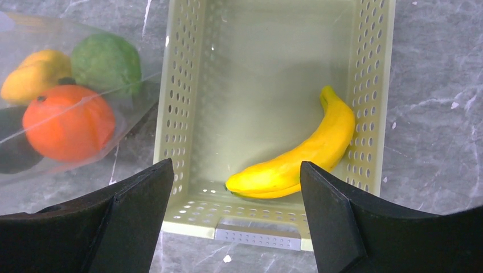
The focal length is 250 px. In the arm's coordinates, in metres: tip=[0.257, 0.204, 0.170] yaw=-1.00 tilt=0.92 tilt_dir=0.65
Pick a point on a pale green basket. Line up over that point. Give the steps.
Pale green basket: at (257, 52)
Spot straight below the gripper: (255, 156)
Gap right in the image ≈ 0.002 m
Gap up in the image ≈ 0.131 m
Image right, in the arm's axes = (cos(yaw), sin(yaw)) = (cos(-1.00), sin(-1.00)) = (0.540, -0.841)
Image up, in the arm's axes = (-sin(yaw), cos(yaw)) = (0.841, 0.540)
Move = gap right × image right + gap up × image up = 0.002 × (0.540, -0.841) + 0.131 × (0.841, 0.540) = (0.111, 0.069) m
Target = tip + move = (0.257, 0.204) + (0.111, 0.069) = (0.368, 0.273) m
Distance to move = √(0.111² + 0.069²) = 0.131 m
Lined up before the move (within 0.02 m)? 0.131 ≥ 0.02, so no
